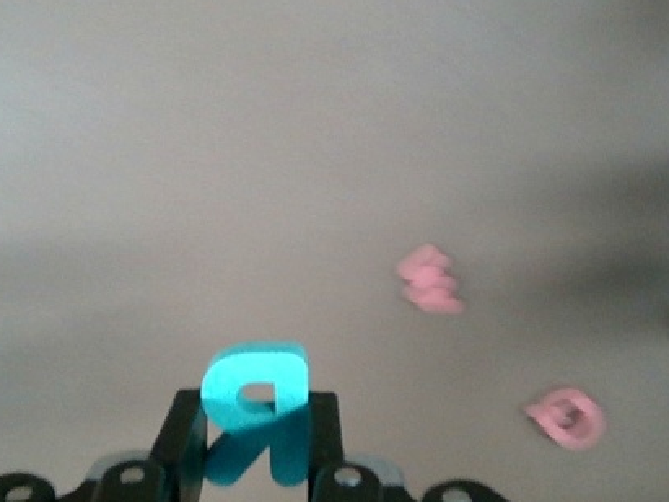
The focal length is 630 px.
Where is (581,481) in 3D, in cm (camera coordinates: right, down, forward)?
(14.9, 13.9, 40.1)

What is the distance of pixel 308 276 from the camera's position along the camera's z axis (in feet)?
1.211

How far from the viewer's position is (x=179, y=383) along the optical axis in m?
0.377

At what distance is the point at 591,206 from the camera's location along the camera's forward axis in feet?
1.217

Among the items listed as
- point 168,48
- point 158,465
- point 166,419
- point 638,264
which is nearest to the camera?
point 158,465

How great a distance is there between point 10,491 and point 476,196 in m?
0.299

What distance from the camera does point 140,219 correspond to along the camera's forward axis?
1.174 ft

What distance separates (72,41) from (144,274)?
13.8 cm

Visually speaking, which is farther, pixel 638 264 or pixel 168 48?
pixel 638 264

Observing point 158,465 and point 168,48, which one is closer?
point 158,465

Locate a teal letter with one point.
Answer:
(253, 382)

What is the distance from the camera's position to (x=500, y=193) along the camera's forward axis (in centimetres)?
36.7

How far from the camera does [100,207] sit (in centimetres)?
35.5

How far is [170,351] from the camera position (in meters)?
0.373

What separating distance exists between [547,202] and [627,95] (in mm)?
75

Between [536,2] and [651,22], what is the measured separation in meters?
0.066

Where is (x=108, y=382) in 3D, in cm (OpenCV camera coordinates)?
(-13.6, 7.8, 37.5)

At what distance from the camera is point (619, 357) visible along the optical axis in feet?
1.274
